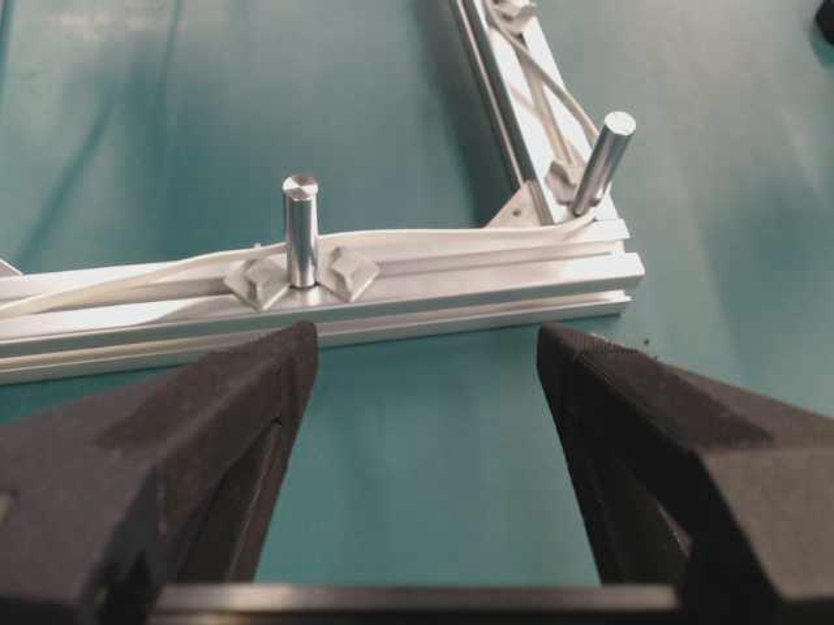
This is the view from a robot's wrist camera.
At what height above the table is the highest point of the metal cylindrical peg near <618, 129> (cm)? It reaches 8 centimeters.
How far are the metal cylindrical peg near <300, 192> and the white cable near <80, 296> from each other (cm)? Somewhere around 10 centimeters.
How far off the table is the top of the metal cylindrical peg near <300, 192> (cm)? It reaches 8 centimeters.
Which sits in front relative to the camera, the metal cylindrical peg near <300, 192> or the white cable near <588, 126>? The metal cylindrical peg sits closer.
